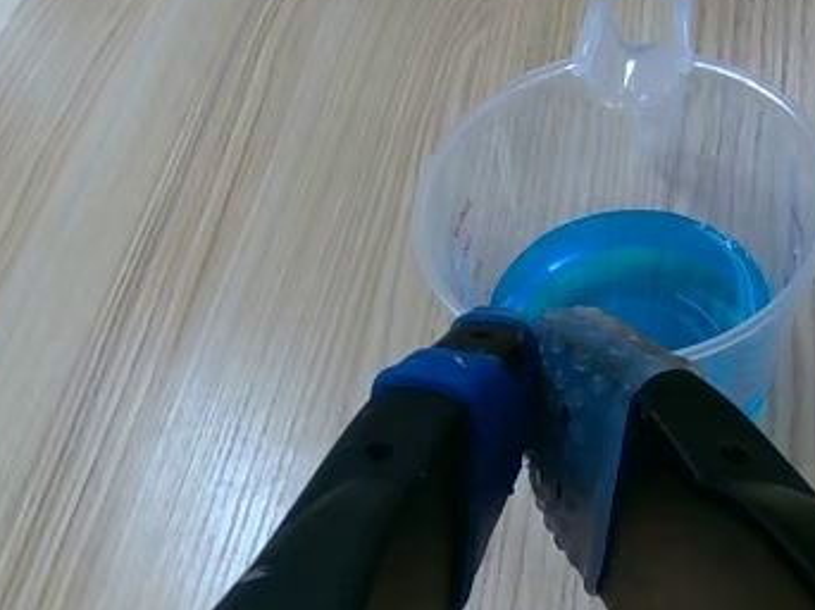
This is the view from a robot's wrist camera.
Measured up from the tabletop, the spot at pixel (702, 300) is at 4cm.
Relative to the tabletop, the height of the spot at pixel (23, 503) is 0cm.
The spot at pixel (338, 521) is 18cm above the tabletop.
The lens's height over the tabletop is 25cm.
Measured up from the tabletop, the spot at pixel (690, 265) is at 4cm.
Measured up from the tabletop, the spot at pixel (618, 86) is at 8cm.
